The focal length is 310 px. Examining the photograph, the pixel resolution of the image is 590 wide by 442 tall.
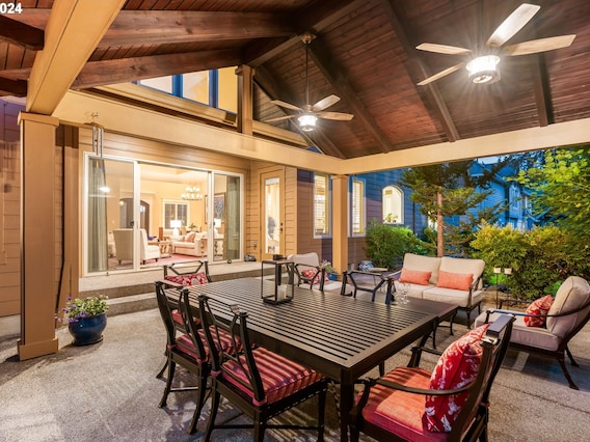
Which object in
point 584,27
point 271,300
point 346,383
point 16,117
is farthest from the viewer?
point 16,117

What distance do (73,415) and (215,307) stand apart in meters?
1.26

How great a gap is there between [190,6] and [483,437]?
4.63 m

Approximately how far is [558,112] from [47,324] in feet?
23.0

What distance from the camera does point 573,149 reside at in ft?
16.5

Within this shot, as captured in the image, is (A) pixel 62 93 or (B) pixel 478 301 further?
(B) pixel 478 301

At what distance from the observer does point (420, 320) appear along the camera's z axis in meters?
2.18

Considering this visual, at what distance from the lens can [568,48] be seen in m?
3.62

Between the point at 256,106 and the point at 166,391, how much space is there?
7.19 meters

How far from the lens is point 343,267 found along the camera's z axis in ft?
23.9

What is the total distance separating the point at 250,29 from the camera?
4.18 m

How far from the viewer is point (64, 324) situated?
14.6ft

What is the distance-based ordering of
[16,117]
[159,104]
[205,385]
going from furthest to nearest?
[159,104], [16,117], [205,385]

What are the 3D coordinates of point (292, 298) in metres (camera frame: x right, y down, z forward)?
(-0.02, 0.70, 2.83)

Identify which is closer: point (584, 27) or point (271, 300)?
point (271, 300)

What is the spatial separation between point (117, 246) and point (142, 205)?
21.0ft

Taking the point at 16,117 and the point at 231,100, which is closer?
the point at 16,117

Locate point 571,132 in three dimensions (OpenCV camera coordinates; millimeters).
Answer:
(3897, -1247, 4270)

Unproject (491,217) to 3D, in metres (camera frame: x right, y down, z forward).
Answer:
(4.92, -0.09, 7.65)

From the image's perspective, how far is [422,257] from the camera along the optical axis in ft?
17.5

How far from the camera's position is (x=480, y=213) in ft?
25.7

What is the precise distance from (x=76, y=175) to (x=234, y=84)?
4.13 m

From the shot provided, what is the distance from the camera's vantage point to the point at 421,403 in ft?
5.35
